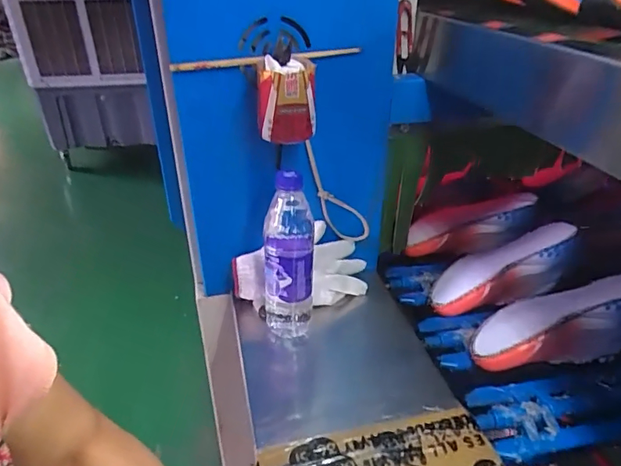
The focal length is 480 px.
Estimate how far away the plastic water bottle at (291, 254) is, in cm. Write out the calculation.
Endpoints: (288, 171), (288, 337)
Actual size ≈ 21.1 cm
Size in the image = 337 − 171 = 166 px
Depth = focal length × actual size / size in the image = 480 × 21.1 / 166 = 61.0 cm
